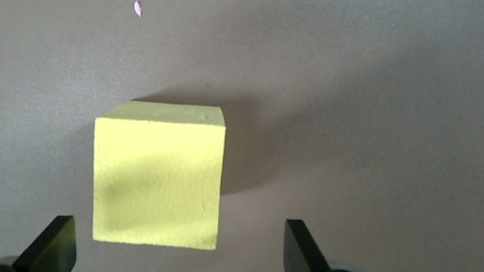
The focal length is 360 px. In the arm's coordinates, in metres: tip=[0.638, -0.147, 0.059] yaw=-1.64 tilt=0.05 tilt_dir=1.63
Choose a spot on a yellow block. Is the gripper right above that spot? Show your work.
Yellow block: at (158, 151)
Where the gripper would land: (181, 233)
Gap right in the image ~ -0.009 m
Gap up in the image ~ 0.040 m
Image right, in the arm's axes = (cos(yaw), sin(yaw)) = (cos(-1.64), sin(-1.64)) = (-0.069, -0.998)
Image up, in the arm's axes = (-sin(yaw), cos(yaw)) = (0.998, -0.069)
Move = gap right * image right + gap up * image up = -0.009 * (-0.069, -0.998) + 0.040 * (0.998, -0.069) = (0.041, 0.006) m
New position = tip + move = (0.638, -0.147) + (0.041, 0.006) = (0.679, -0.141) m
Length of the move = sqrt(0.041**2 + 0.006**2) = 0.041 m
Lined up (within 0.02 m)? 0.041 >= 0.02, so no
